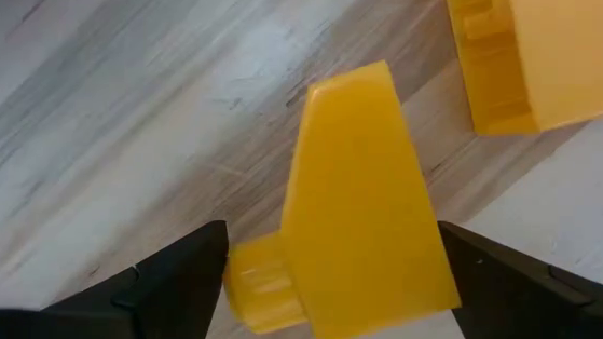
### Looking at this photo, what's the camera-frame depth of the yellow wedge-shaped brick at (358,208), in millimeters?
Roughly 86 millimeters.

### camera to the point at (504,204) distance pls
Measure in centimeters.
Depth: 11.6 centimeters.

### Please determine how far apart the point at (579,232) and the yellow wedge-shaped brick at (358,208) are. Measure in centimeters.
roughly 8.6 centimeters

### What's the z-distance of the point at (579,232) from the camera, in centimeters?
I'd say 11.6 centimeters.

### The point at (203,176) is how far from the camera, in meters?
It's 0.118 meters away.

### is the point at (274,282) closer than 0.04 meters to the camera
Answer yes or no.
no

